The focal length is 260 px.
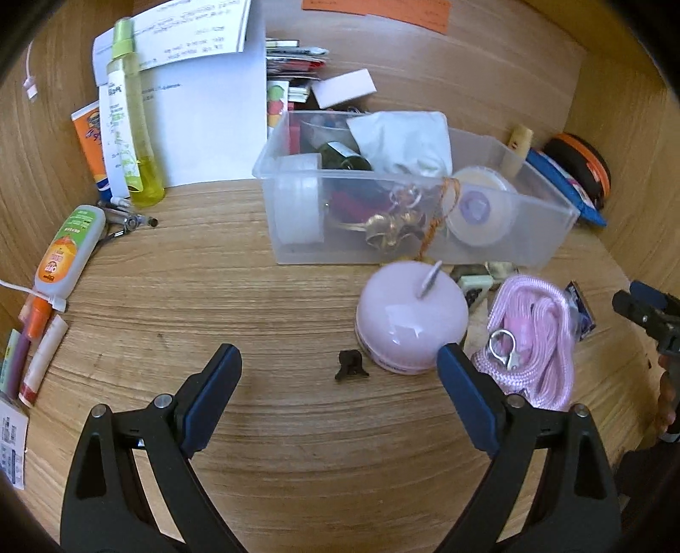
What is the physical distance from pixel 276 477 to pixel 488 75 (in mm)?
522

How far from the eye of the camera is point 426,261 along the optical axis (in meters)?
0.18

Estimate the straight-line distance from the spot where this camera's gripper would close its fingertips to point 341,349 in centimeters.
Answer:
1.4

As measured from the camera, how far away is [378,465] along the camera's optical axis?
0.329 ft

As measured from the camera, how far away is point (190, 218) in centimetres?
20.9

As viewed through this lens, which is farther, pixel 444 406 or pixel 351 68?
pixel 351 68

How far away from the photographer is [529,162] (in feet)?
1.11

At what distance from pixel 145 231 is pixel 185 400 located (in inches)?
7.94

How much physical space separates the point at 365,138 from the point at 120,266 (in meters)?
0.25

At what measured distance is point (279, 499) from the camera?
0.09 metres

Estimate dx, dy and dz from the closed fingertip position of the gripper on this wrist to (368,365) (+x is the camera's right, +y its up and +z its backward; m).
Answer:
(0.015, -0.014, -0.007)

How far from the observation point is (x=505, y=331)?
0.13 metres

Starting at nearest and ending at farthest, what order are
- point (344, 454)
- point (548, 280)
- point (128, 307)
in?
point (344, 454) → point (128, 307) → point (548, 280)

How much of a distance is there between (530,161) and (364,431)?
475 millimetres

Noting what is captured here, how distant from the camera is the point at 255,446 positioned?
10.1cm

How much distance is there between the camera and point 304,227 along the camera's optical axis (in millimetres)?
157

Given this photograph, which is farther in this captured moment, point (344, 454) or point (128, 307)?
point (128, 307)

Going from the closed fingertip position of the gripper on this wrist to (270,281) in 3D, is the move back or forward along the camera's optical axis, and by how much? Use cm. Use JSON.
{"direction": "forward", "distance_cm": 4.0}

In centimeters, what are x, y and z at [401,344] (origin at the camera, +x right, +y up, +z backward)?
(2.7, -3.1, -11.4)

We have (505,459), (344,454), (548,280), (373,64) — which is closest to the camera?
(505,459)

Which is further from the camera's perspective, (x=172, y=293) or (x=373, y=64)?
(x=373, y=64)

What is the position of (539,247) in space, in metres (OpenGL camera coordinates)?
(0.175, 0.026, -0.183)

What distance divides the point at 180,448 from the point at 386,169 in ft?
0.80

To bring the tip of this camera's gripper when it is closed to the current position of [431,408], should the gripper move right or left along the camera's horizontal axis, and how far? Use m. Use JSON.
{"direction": "right", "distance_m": 0.048}

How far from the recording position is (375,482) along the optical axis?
0.09m

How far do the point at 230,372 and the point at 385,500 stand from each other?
0.09 m

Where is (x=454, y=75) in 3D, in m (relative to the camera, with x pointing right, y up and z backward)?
(0.171, 0.303, -0.281)
